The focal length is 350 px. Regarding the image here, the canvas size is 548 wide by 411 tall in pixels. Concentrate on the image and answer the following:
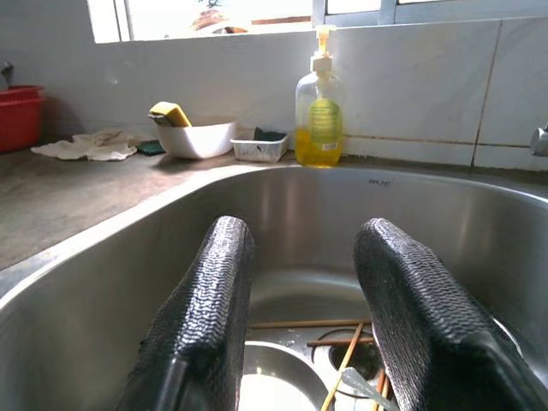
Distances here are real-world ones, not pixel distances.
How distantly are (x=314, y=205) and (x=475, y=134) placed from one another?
0.246m

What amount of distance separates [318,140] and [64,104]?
2.103 feet

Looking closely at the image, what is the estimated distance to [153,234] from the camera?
369 millimetres

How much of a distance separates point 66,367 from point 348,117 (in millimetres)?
470

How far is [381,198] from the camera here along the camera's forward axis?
0.502m

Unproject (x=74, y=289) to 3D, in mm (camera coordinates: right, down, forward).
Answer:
(-161, 70, 280)

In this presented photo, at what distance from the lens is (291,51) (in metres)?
0.543

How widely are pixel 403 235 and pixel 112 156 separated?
1.974 ft

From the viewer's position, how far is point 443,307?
0.199 feet

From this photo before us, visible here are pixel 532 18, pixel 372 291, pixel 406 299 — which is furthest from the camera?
pixel 532 18

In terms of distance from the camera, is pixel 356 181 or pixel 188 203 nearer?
pixel 188 203

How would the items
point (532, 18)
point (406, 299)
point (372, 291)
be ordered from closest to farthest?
point (406, 299) < point (372, 291) < point (532, 18)

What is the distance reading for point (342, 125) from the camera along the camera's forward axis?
1.813 ft

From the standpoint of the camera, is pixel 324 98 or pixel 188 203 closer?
pixel 188 203

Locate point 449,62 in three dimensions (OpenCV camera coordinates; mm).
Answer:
(235, -188, 468)

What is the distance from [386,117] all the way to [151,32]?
24.30 inches

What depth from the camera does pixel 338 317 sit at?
0.502 metres

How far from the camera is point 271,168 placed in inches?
20.41

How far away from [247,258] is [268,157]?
45.2 centimetres

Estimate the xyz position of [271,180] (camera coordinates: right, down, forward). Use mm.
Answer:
(-4, -33, 519)

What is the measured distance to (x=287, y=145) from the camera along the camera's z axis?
570 millimetres

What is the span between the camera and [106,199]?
0.408 m
